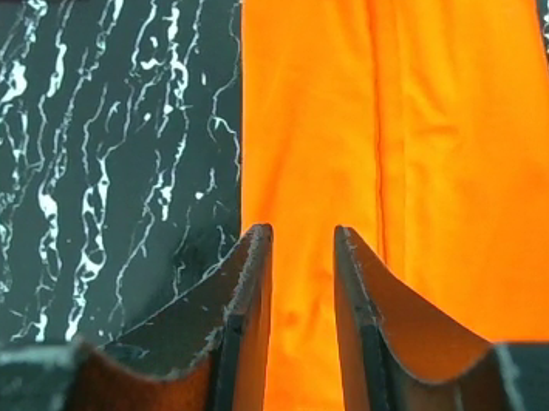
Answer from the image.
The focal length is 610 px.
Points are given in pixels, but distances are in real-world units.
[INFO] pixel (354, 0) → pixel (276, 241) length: 180 mm
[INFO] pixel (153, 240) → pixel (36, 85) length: 216 mm
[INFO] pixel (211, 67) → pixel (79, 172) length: 149 mm
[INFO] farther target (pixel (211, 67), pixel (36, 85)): pixel (36, 85)
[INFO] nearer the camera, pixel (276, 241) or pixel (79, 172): pixel (276, 241)
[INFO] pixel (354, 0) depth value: 421 mm
